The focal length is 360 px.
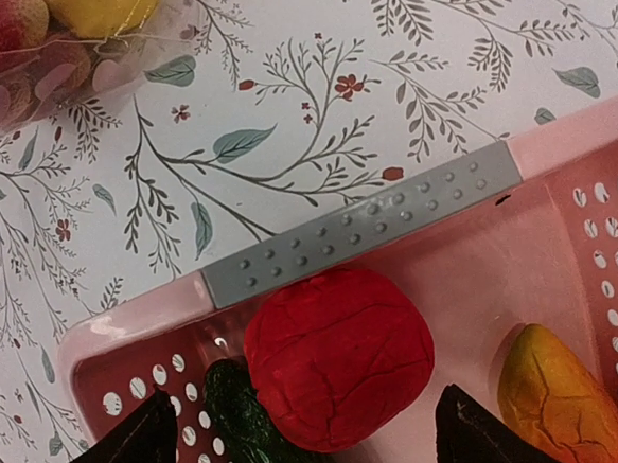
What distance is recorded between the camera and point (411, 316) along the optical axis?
4.41 inches

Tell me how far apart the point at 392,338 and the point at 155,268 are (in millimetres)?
126

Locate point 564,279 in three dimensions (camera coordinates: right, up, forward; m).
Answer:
(0.124, -0.024, 0.144)

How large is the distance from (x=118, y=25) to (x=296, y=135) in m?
0.113

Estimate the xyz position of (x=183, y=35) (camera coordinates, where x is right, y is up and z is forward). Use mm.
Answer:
(-70, 111, 175)

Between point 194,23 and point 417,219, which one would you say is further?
point 194,23

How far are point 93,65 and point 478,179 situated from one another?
0.188 metres

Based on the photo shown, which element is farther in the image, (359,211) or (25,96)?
(25,96)

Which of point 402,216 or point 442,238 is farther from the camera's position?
point 442,238

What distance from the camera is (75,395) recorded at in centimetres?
8.9

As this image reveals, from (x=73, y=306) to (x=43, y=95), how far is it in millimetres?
122

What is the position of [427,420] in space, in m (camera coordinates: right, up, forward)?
(0.057, -0.091, 0.152)

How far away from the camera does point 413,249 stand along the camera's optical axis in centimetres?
15.5

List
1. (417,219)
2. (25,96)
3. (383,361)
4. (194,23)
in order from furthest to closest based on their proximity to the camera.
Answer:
(194,23) → (25,96) → (383,361) → (417,219)

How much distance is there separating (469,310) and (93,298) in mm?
198

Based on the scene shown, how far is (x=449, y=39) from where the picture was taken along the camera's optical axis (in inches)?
6.17

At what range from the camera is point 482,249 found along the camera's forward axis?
151mm

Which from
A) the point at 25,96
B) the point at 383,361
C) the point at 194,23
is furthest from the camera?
the point at 194,23

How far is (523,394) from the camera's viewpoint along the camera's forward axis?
118 millimetres

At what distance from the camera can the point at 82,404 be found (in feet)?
0.293

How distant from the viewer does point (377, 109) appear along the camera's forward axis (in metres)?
0.161

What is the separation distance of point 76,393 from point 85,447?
0.502 feet

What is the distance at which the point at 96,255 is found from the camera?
0.588ft
